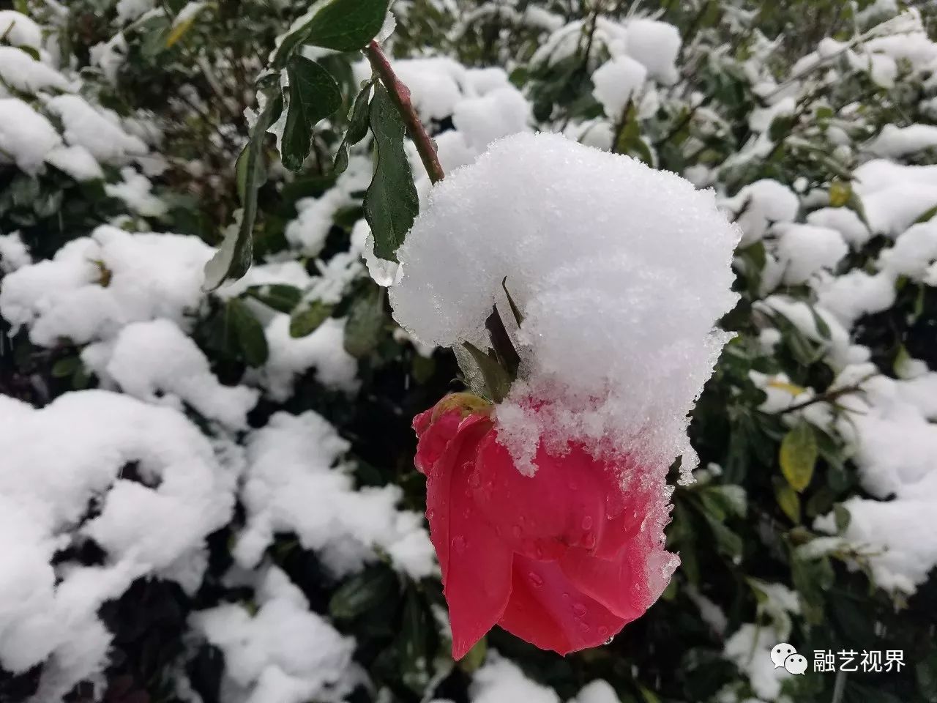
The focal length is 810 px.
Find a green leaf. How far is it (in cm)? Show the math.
Position in the image: (241, 235)
Opposite edges: (216, 288), (274, 93)
Size in pixels = √((274 - 216)² + (288 - 93)²) = 203 px
Physical size ≈ 4.2 cm
Depth = focal length · physical size / size in pixels = 810 · 4.2 / 203 = 16.8 cm
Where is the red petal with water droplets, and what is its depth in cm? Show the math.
Position in the image: (465, 541)
Opposite edges: (460, 422), (477, 640)
Size in pixels = √((477 - 460)² + (640 - 422)²) = 219 px
Physical size ≈ 4.8 cm
Depth = focal length · physical size / size in pixels = 810 · 4.8 / 219 = 17.8 cm
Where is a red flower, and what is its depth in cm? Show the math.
Position in the image: (537, 535)
Opposite edges: (417, 457), (648, 606)
Size in pixels = √((648 - 417)² + (606 - 457)²) = 275 px
Physical size ≈ 6.1 cm
Depth = focal length · physical size / size in pixels = 810 · 6.1 / 275 = 18.0 cm
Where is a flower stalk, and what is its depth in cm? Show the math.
Position in the image: (405, 110)
Opposite edges: (372, 41), (439, 180)
Size in pixels = √((439 - 372)² + (180 - 41)²) = 154 px
Physical size ≈ 3.5 cm
Depth = focal length · physical size / size in pixels = 810 · 3.5 / 154 = 18.4 cm
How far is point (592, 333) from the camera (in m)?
0.173
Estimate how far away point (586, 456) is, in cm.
17.8
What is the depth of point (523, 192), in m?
0.186
